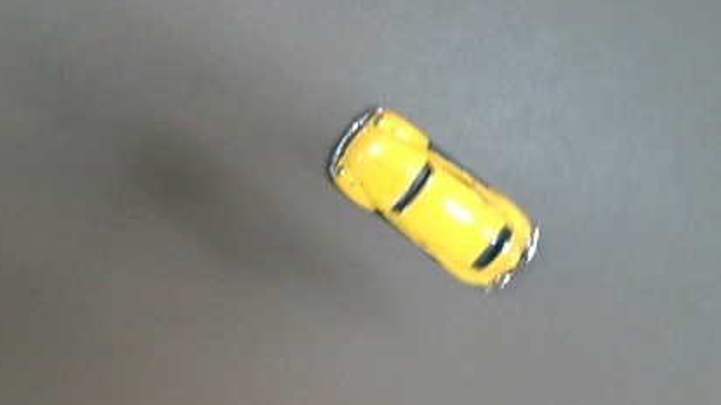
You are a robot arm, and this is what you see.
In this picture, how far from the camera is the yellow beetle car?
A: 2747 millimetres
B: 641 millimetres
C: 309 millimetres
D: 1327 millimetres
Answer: C
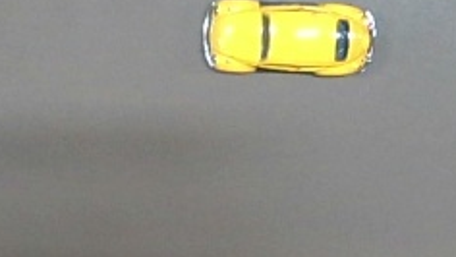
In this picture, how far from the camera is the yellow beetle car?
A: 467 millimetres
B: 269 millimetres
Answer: A
